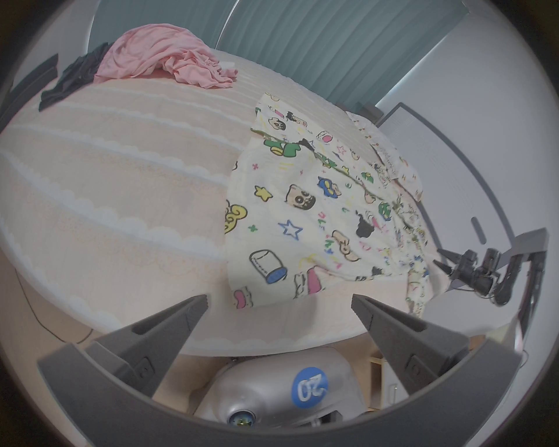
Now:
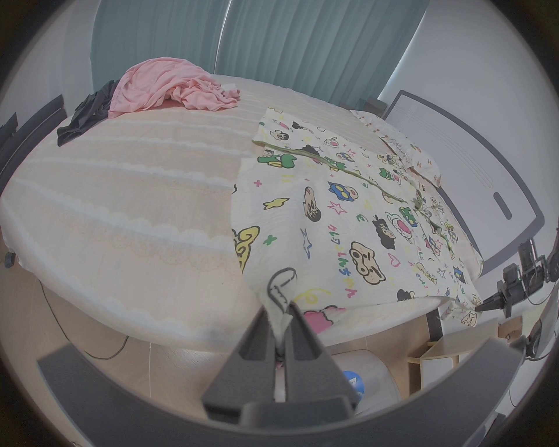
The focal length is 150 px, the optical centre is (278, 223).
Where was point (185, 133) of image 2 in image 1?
[169, 109]
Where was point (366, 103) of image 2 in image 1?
[364, 107]
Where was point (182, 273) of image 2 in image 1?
[149, 277]
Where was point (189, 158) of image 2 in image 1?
[169, 139]
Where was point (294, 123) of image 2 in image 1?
[289, 113]
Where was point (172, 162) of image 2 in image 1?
[149, 142]
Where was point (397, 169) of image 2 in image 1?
[382, 178]
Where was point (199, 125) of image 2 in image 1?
[187, 102]
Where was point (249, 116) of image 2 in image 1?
[242, 100]
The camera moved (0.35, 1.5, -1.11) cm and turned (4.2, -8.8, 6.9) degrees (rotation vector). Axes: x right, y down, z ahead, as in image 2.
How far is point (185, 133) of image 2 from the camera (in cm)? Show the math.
Match in image 1: (169, 109)
Lens distortion: too large to triangulate
Estimated depth ≈ 21.5 cm
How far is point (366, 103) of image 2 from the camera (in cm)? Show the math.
Match in image 1: (364, 107)
Lens distortion: too large to triangulate
Estimated depth ≈ 116.5 cm
